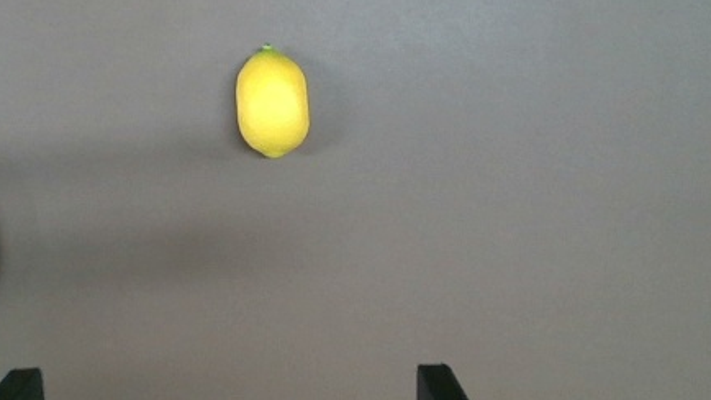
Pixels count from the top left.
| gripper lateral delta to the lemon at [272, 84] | Right by 1.3 cm |
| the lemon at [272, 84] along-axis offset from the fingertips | 34.0 cm |
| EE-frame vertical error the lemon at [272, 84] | Up by 6.7 cm |
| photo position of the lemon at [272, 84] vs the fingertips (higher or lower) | Higher |
